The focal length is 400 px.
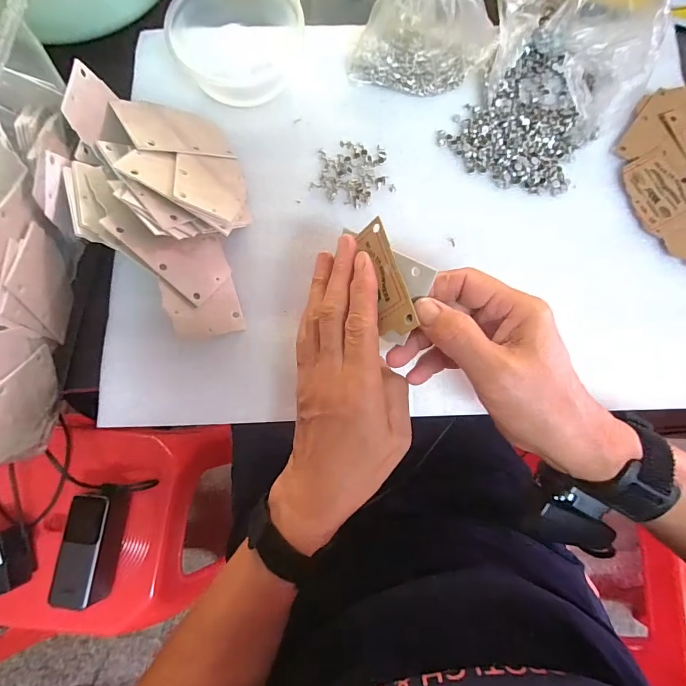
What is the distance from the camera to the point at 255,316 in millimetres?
324

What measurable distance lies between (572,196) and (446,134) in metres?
0.124

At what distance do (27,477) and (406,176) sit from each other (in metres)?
0.629

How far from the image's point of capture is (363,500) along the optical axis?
0.257 meters

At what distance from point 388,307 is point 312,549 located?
6.35 inches

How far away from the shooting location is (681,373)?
328mm

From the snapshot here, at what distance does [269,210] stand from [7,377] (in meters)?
0.219

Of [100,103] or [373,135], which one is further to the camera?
[373,135]

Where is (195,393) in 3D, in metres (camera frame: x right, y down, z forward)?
(-0.117, 0.039, 0.318)

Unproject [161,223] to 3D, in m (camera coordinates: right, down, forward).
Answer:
(-0.127, -0.083, 0.278)

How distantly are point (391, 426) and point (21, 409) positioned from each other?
0.817ft

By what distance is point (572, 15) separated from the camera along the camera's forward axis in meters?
0.335

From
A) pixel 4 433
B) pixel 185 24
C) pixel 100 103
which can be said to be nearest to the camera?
pixel 4 433

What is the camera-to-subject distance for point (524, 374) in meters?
0.203

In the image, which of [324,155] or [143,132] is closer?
[143,132]

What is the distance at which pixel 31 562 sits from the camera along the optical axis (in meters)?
0.549

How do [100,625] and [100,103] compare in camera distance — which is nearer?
[100,103]

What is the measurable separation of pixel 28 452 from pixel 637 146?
1.834 ft

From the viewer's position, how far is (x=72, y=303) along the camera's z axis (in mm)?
328

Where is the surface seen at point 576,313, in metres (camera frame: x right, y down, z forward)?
(0.211, -0.028, 0.354)

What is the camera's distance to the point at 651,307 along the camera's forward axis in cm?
34.1

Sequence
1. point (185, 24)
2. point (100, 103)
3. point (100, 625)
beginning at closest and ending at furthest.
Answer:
point (100, 103) < point (185, 24) < point (100, 625)

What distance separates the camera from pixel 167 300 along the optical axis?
290mm
